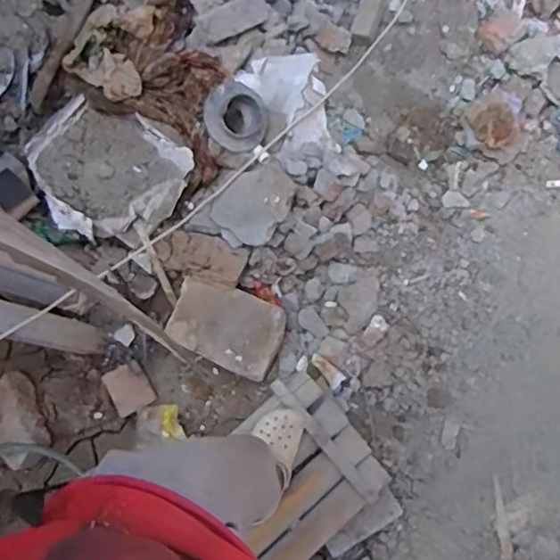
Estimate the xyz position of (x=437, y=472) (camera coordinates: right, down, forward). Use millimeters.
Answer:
(427, 522, 1597)

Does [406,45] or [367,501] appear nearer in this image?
[367,501]

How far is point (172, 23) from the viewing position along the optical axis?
1630 mm

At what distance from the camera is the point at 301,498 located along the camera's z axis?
1.412 meters

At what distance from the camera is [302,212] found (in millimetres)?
1688

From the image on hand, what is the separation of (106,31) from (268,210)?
658mm

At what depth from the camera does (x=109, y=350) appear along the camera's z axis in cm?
173.0

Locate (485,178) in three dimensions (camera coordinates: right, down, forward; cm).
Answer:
(64.9, -31.9, 185.7)

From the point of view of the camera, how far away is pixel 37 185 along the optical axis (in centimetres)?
161.9

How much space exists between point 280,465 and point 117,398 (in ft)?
1.873

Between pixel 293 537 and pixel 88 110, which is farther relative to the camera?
pixel 88 110

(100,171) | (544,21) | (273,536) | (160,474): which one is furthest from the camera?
(544,21)

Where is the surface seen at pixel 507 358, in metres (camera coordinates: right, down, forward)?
(0.655, 0.224, 1.691)

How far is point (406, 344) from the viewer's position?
1701mm

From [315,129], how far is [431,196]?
1.385 ft

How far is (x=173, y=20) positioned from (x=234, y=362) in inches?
38.00

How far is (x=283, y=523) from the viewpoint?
1392mm

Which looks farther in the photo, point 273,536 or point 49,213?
point 49,213

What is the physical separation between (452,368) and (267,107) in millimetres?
919

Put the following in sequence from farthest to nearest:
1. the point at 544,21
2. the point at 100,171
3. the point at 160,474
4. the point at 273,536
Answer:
the point at 544,21
the point at 100,171
the point at 273,536
the point at 160,474

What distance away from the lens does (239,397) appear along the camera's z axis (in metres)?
1.722

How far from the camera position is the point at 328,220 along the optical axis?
5.635ft

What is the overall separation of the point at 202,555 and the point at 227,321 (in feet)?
3.817
